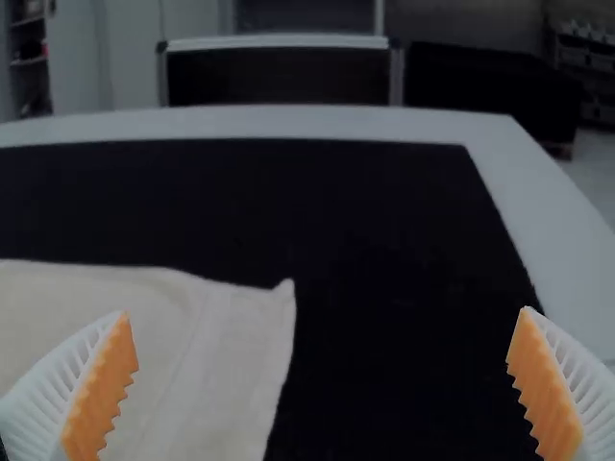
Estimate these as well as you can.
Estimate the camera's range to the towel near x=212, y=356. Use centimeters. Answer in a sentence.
Looking through the camera, the towel near x=212, y=356 is about 40.6cm away.
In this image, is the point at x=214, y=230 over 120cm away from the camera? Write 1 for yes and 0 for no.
0
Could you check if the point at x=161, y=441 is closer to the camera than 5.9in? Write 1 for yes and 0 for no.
0
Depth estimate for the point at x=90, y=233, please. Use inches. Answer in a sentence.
The camera sees the point at x=90, y=233 at a depth of 22.9in.
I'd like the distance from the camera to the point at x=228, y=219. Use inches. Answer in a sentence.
From the lens, the point at x=228, y=219 is about 24.3in away.
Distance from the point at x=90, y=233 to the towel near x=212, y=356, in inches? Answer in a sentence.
The towel near x=212, y=356 and the point at x=90, y=233 are 10.8in apart.
